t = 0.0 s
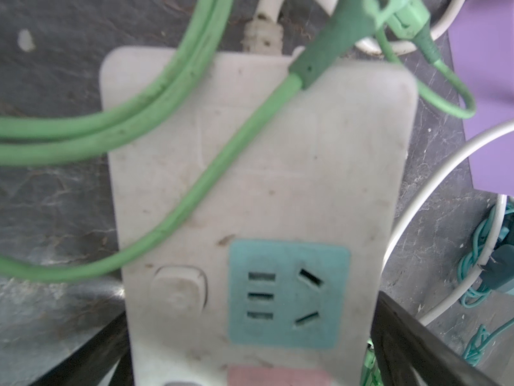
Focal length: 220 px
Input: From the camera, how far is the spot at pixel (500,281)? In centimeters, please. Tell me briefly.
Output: The depth of the spot at pixel (500,281) is 20.3 cm.
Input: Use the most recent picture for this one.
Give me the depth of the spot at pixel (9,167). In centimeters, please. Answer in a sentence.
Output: The spot at pixel (9,167) has a depth from the camera of 6.9 cm.
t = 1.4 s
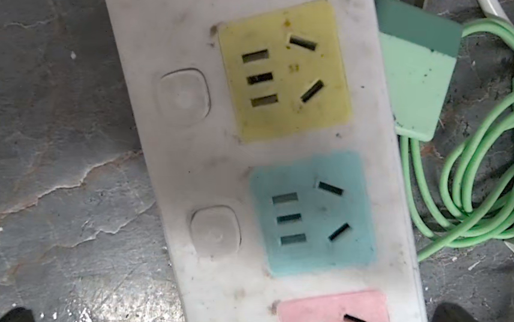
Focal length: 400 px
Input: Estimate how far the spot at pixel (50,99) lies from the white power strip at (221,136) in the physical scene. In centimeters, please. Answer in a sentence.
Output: The spot at pixel (50,99) lies at a distance from the white power strip at (221,136) of about 6.7 cm.
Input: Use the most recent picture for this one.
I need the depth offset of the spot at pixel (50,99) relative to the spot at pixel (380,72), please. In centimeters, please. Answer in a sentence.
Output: The distance from the camera to the spot at pixel (50,99) exceeds that to the spot at pixel (380,72) by 2.2 cm.
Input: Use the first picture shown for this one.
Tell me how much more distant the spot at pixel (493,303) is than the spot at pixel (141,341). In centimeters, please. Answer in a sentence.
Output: Compared with the spot at pixel (141,341), the spot at pixel (493,303) is farther from the lens by 25.0 cm.
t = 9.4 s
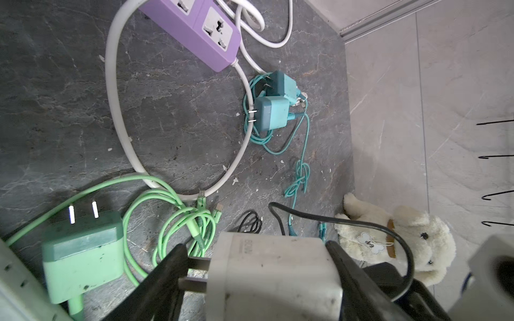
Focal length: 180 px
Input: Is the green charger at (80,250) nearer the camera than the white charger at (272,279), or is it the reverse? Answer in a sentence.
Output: The green charger at (80,250) and the white charger at (272,279) differ in depth, and the closer of them is the white charger.
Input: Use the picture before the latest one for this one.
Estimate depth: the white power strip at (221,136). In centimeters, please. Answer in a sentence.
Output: Measured from the camera, the white power strip at (221,136) is 12.5 cm away.
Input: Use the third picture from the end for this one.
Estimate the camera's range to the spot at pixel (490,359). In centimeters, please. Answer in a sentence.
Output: The z-distance from the camera to the spot at pixel (490,359) is 40.0 cm.
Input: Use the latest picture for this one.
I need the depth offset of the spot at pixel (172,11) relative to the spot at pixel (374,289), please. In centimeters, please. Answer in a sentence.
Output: Relative to the spot at pixel (374,289), the spot at pixel (172,11) is further back by 10.7 cm.
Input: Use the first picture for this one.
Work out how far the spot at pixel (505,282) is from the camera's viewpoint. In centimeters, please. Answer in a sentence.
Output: The spot at pixel (505,282) has a depth from the camera of 20.0 cm.
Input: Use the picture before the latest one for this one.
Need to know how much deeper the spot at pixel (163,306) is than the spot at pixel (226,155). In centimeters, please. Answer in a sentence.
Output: The camera's distance to the spot at pixel (163,306) is greater than its distance to the spot at pixel (226,155) by 4.1 cm.
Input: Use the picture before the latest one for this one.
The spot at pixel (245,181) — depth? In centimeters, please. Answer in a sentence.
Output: Relative to the camera, the spot at pixel (245,181) sits at a depth of 12.9 cm.
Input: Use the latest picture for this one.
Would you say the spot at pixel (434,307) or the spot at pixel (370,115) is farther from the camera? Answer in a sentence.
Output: Between the spot at pixel (370,115) and the spot at pixel (434,307), the one that lies farther from the camera is the spot at pixel (370,115).
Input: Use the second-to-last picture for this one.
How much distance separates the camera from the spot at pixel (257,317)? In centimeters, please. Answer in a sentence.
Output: The distance from the camera to the spot at pixel (257,317) is 14.1 cm.
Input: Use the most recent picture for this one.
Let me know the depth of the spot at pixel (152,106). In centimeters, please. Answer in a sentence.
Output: The spot at pixel (152,106) appears at a camera distance of 18.4 cm.
